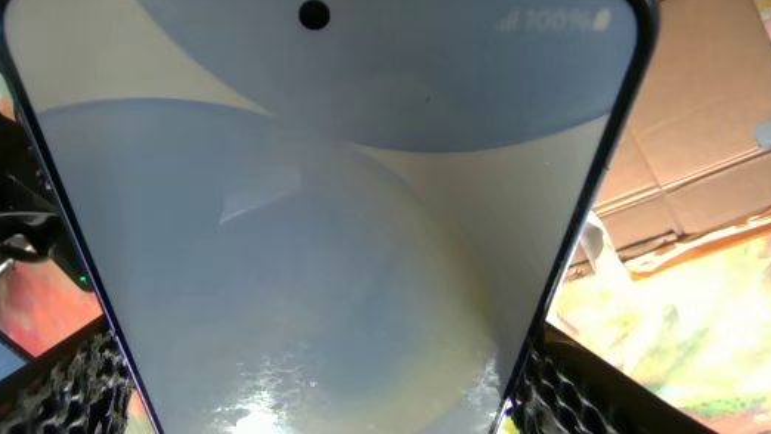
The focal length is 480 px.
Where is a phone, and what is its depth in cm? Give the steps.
Position in the image: (322, 118)
Edges: (55, 191), (594, 191)
Apparent size = 594 - 55 = 539 px
Actual size ~ 7.6 cm
Depth = focal length * actual size / apparent size = 480 * 7.6 / 539 = 6.8 cm
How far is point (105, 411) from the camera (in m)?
0.08
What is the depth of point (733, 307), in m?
0.93
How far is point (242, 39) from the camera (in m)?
0.06
